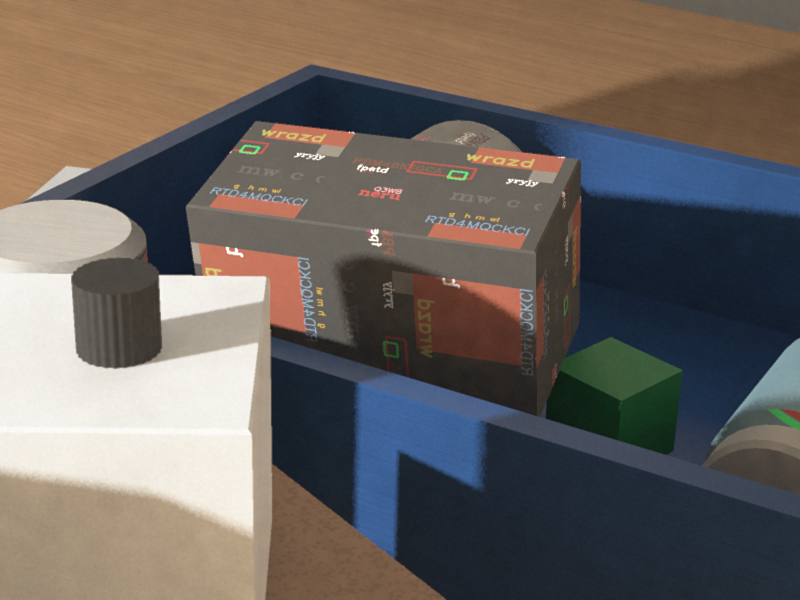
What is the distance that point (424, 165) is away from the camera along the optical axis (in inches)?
23.29

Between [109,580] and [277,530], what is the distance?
8.5 cm

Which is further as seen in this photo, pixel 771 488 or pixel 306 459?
pixel 306 459

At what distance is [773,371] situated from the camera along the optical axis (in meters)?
0.581

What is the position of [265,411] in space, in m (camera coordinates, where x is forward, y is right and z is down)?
(0.397, -0.032, 0.027)

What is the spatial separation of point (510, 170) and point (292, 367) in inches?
4.41

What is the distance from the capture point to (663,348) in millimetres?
704

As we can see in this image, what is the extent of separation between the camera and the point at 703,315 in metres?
0.734

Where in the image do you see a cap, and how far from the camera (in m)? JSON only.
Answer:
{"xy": [117, 312], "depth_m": 0.358}

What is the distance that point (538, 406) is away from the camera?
0.580 meters

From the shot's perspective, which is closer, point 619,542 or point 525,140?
point 619,542

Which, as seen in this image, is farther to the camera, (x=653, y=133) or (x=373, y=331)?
(x=653, y=133)

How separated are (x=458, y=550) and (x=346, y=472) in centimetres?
4.5

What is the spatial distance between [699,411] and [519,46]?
0.483 meters

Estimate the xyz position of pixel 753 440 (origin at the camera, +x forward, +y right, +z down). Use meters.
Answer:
(0.529, 0.113, 0.045)

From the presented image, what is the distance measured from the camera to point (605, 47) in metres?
1.092

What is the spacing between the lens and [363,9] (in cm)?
115.7

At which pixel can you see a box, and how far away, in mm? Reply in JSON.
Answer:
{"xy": [404, 253], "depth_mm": 559}

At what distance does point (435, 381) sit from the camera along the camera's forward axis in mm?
586
